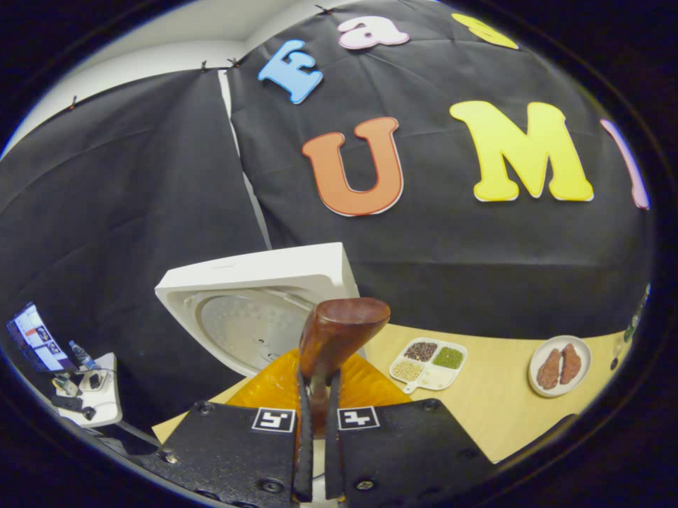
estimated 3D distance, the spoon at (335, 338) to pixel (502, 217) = 0.57 m
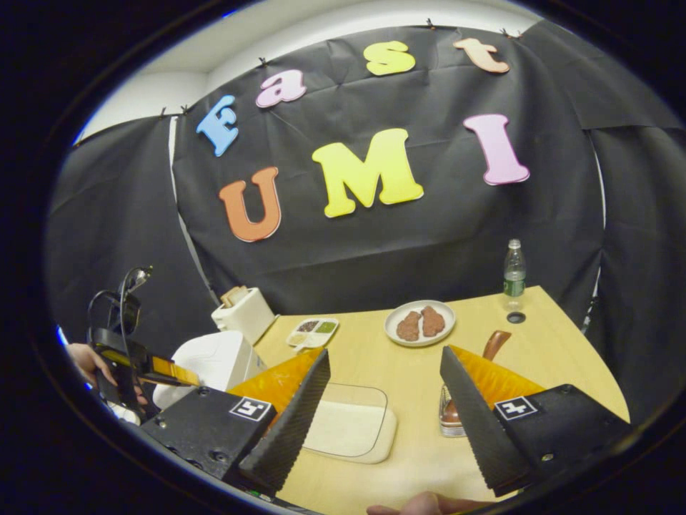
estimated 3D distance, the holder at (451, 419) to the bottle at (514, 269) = 0.44 m
